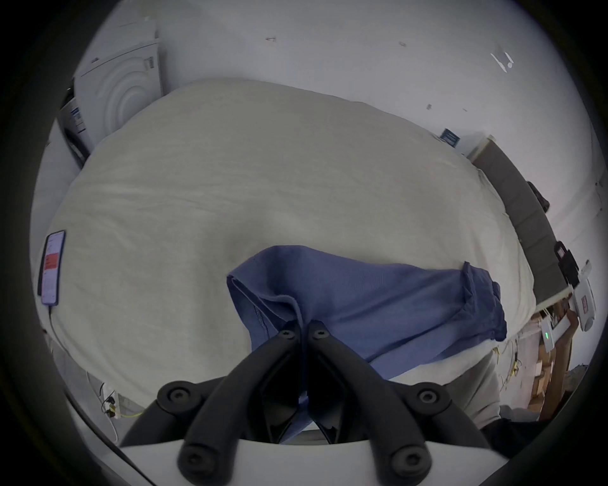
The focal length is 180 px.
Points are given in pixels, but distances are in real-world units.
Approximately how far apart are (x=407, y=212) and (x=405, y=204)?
0.076 ft

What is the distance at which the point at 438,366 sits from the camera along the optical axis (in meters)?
0.219

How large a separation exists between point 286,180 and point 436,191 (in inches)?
18.87

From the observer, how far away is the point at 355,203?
33.5cm

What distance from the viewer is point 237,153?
0.329 metres

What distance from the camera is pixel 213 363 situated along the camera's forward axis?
0.169 metres

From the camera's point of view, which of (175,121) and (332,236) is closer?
(332,236)

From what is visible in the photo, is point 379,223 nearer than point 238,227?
No

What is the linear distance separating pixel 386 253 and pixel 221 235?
0.902 feet

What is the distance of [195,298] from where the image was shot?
7.83 inches

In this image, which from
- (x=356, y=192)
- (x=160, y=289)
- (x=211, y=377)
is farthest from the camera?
(x=356, y=192)

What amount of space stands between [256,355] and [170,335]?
19.1 centimetres

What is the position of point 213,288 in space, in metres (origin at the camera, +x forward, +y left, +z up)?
(0.210, 0.119, -0.059)

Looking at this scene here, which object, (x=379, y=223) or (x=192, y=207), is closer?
(x=192, y=207)

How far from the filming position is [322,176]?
34.8 cm

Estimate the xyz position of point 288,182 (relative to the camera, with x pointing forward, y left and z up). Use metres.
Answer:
(0.319, 0.029, 0.113)

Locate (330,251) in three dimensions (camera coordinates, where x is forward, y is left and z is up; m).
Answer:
(0.274, -0.039, -0.012)

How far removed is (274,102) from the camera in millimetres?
506

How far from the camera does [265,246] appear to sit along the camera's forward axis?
0.254m

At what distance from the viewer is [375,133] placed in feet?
1.786

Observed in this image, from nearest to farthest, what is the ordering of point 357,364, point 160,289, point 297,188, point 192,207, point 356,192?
point 357,364
point 160,289
point 192,207
point 297,188
point 356,192

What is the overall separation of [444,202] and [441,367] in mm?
466

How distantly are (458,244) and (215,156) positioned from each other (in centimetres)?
63.6
